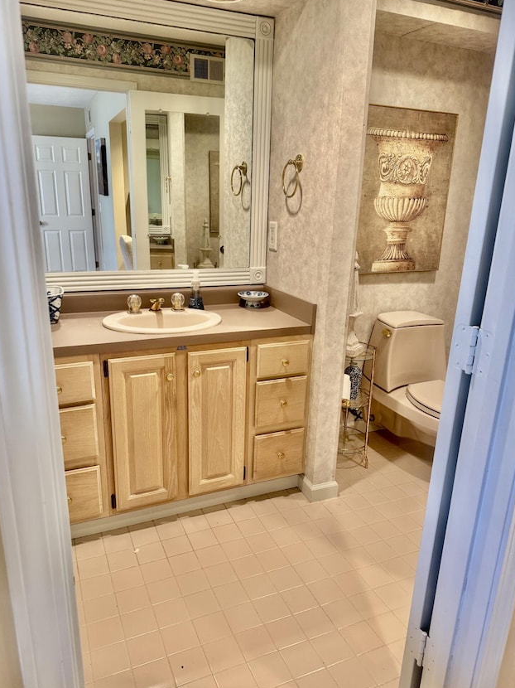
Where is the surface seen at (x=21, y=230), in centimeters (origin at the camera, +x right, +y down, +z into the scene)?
(-32, -15, 68)

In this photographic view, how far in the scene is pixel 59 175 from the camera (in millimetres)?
2186

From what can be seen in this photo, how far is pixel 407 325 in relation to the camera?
9.14ft

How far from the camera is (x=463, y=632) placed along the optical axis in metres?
1.15

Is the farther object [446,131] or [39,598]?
[446,131]

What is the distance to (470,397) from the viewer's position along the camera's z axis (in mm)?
1080

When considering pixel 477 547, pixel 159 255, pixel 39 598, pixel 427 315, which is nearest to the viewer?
pixel 39 598

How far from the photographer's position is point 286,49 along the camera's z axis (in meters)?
2.31

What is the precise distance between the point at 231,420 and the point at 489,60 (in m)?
2.35

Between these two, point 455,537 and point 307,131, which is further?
point 307,131

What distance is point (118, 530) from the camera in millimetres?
2218

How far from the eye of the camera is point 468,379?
1097mm

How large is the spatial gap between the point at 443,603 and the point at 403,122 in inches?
90.9

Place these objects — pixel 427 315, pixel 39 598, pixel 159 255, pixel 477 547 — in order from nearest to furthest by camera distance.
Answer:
pixel 39 598 → pixel 477 547 → pixel 159 255 → pixel 427 315

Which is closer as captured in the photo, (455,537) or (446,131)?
(455,537)

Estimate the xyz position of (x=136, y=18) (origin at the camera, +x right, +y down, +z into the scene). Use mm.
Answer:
(-516, -1381, 2177)

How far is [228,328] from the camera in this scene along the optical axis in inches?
85.9

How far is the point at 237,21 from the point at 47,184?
3.70 ft

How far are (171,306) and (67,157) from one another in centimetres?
79

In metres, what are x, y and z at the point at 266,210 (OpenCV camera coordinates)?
(0.04, -0.68, 2.61)

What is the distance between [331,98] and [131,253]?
3.66ft

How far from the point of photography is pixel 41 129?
2.15m

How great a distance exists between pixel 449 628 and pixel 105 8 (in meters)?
2.50
